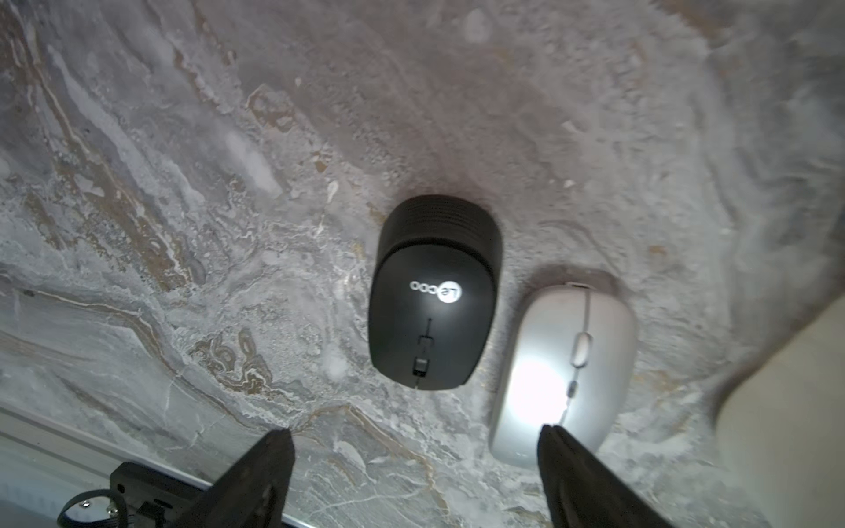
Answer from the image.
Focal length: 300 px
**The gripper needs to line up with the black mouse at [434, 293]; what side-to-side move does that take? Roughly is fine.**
right by 8 millimeters

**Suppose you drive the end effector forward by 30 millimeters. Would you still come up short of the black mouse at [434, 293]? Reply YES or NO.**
YES

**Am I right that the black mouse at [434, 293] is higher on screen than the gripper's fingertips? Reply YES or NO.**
YES

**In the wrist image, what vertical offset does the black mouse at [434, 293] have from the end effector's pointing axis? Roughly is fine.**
up by 25 millimeters

